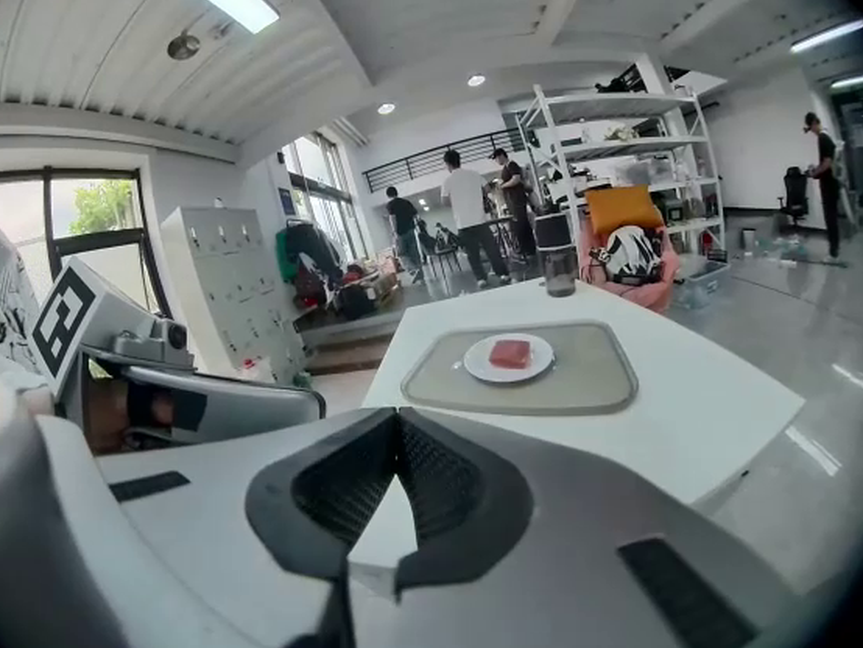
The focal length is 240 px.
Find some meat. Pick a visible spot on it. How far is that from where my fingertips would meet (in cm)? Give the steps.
Where the fingertips would meet: at (386, 407), depth ≈ 10.7 cm
Meat: at (507, 352), depth ≈ 36.7 cm
Forward = object depth - fingertip depth = 36.7 - 10.7 = 26.0 cm
Right of the fingertips ≈ 18.3 cm
Down from the fingertips ≈ 4.1 cm
Straight-line distance = sqrt(forward^2 + right^2 + down^2) = sqrt(26.0^2 + 18.3^2 + 4.1^2) = 32.1 cm
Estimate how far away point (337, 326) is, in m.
2.819
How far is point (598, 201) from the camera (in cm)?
133.6
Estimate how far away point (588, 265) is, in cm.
130.4
